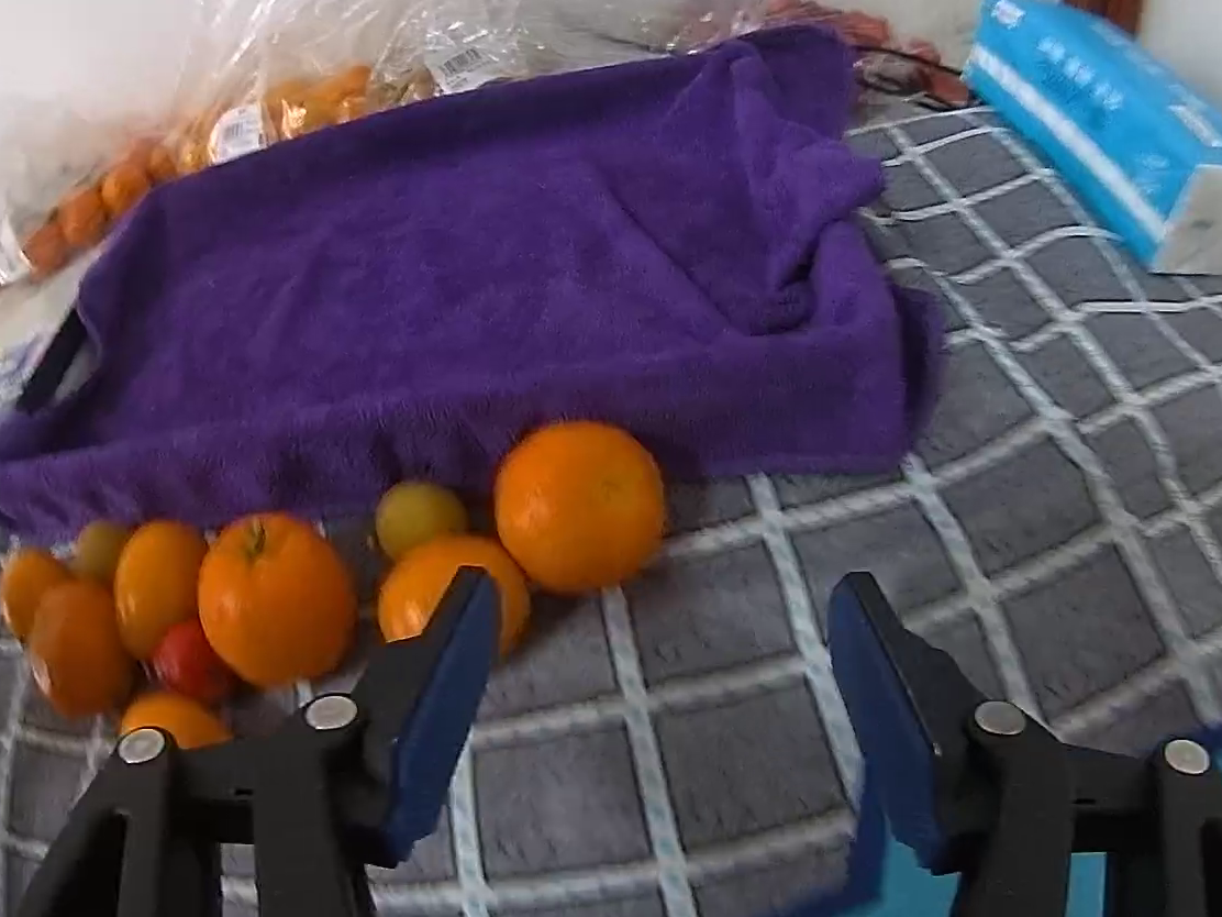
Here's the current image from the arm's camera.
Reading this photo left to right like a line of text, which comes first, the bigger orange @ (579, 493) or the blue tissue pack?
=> the bigger orange
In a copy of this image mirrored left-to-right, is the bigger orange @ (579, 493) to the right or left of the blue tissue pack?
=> right
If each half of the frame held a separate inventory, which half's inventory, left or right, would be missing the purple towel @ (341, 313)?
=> right
